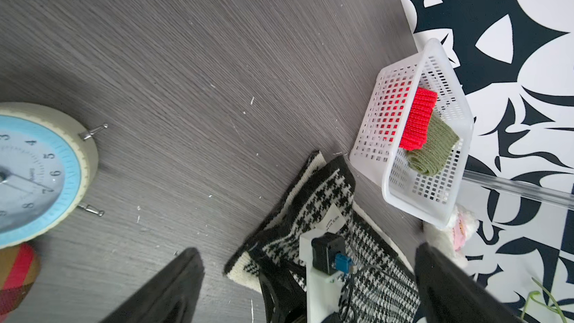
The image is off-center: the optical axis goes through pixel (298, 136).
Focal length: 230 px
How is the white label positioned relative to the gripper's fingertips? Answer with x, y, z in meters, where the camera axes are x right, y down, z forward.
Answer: [0.049, 0.089, 0.286]
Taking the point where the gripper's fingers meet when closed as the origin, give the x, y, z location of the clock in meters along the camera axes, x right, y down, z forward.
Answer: [-0.175, -0.038, 0.054]
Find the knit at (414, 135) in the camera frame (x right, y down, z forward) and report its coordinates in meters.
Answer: [0.209, 0.005, 0.431]
